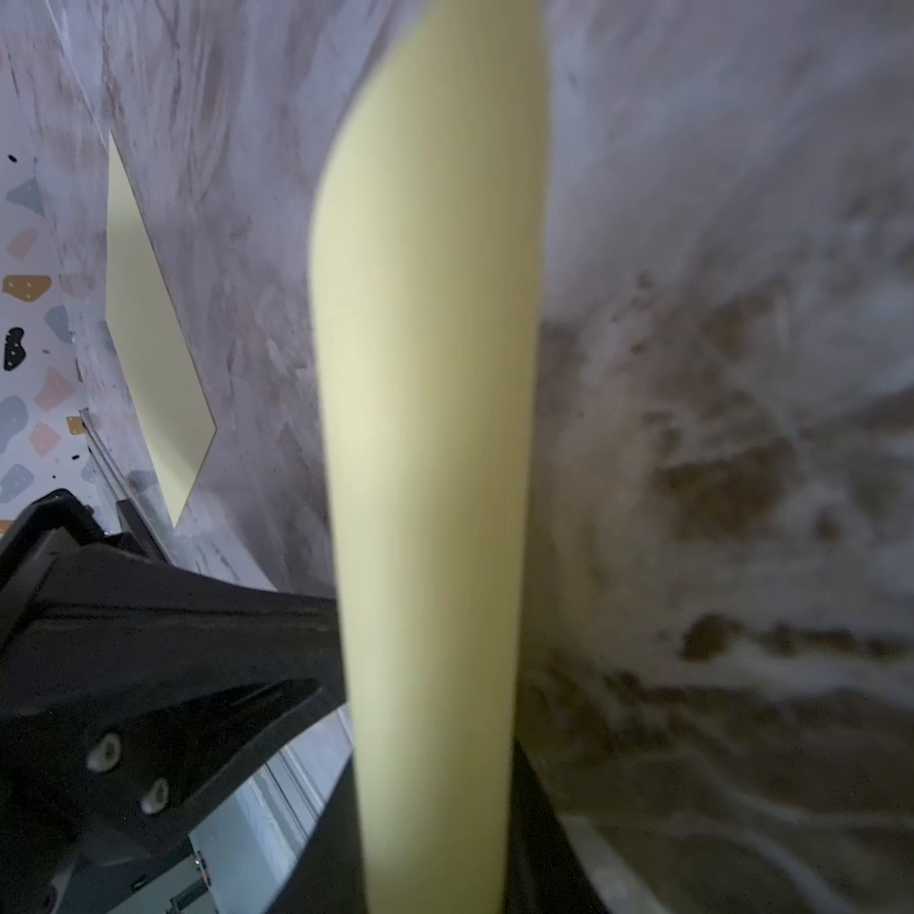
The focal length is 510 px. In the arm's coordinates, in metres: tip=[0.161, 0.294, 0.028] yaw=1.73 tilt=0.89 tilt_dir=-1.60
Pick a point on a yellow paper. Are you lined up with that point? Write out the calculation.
Yellow paper: pixel (171, 407)
Where the gripper would land, going straight down: (500, 704)
Error right in the image ≈ -0.225 m
Error up in the image ≈ 0.017 m
Image right, in the arm's axes = (cos(yaw), sin(yaw)) = (cos(1.73), sin(1.73)) = (-0.159, 0.987)
Image up, in the arm's axes = (-sin(yaw), cos(yaw)) = (-0.987, -0.159)
Move = error right × image right + error up × image up = -0.225 × (-0.159, 0.987) + 0.017 × (-0.987, -0.159) = (0.019, -0.225) m
Goal = tip + move = (0.161, 0.294) + (0.019, -0.225) = (0.180, 0.069) m
Distance to move = √(0.019² + (-0.225)²) = 0.226 m
Lined up (within 0.02 m)? 0.226 ≥ 0.02, so no
